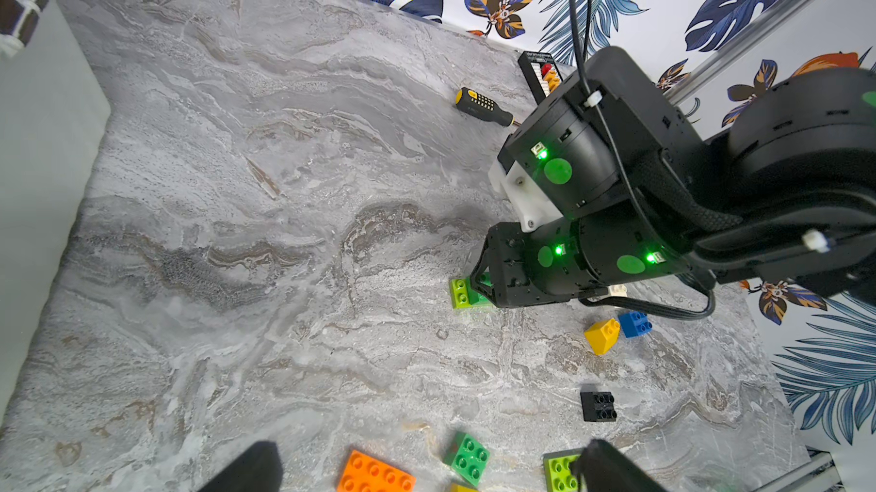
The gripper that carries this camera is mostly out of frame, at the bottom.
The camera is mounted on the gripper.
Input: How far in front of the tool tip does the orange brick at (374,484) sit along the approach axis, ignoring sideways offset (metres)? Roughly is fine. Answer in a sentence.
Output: Looking down the gripper's axis, the fingertips are behind the orange brick at (374,484) by 0.11 metres.
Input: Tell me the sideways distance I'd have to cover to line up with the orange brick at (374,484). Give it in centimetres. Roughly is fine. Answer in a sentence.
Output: Centering the tool tip on the orange brick at (374,484) calls for a sideways translation of 5 centimetres left.
